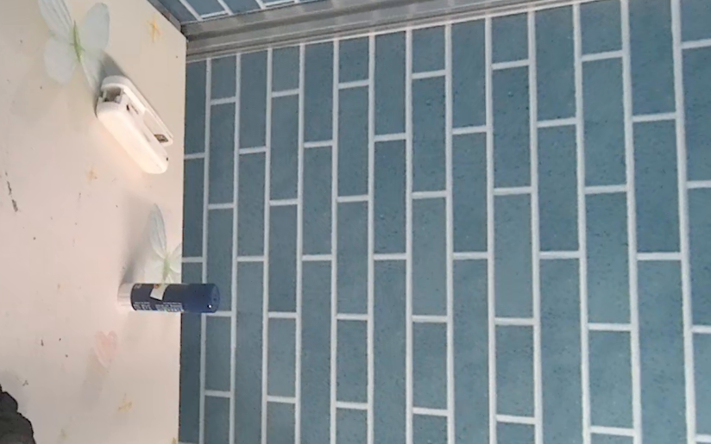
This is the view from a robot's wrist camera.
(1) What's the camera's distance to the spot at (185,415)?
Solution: 66.6 centimetres
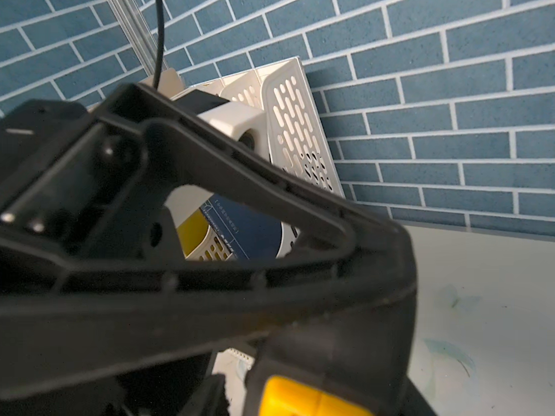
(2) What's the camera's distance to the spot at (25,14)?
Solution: 57.3 centimetres
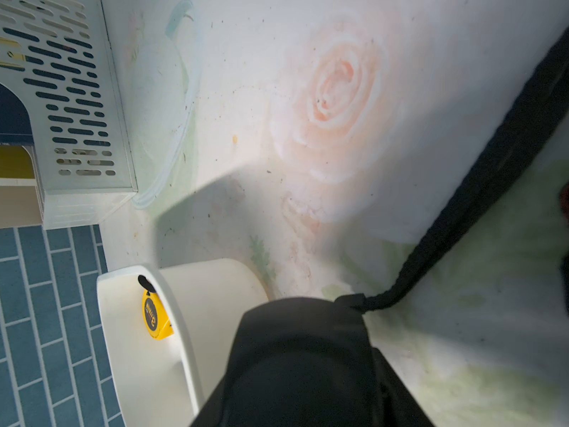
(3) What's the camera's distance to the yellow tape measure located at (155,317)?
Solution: 28.0 centimetres
